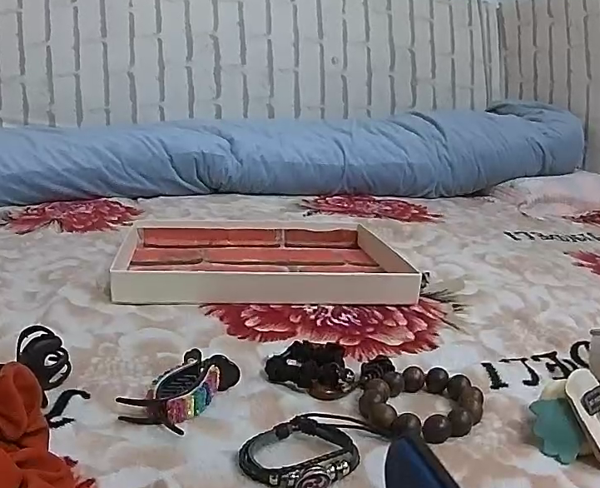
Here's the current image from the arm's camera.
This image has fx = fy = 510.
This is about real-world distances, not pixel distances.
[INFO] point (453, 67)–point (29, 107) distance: 137.8 centimetres.
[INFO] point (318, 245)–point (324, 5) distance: 105.4 centimetres.
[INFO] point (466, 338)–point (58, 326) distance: 39.3 centimetres.
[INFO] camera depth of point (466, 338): 49.2 centimetres.
